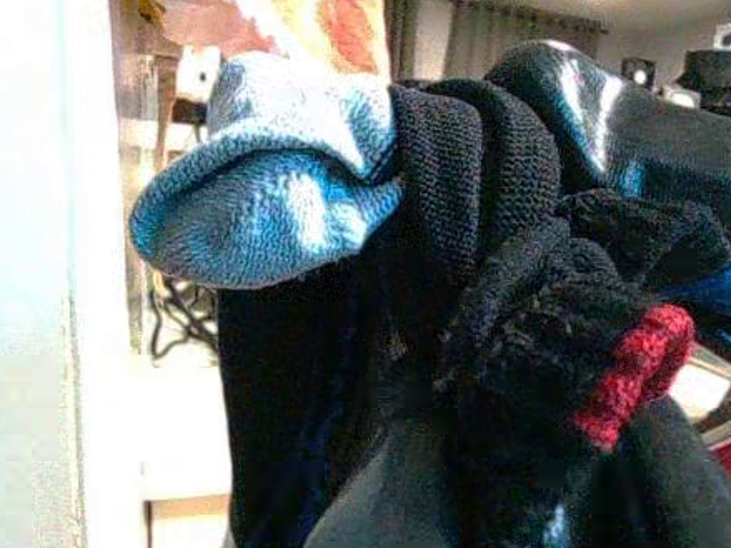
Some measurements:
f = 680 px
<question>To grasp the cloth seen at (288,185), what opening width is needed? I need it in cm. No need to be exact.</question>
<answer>2cm.</answer>
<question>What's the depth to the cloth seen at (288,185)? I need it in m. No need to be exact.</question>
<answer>0.08m.</answer>
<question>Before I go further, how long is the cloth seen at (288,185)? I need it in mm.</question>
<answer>31mm.</answer>
